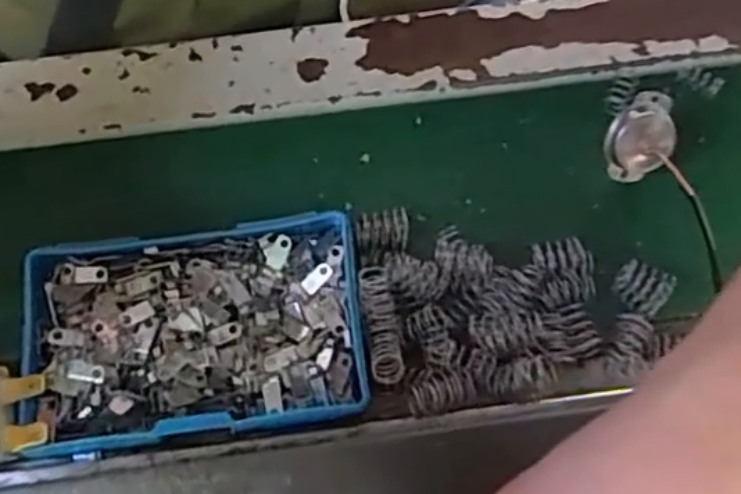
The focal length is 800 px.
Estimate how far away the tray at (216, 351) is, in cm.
28.1
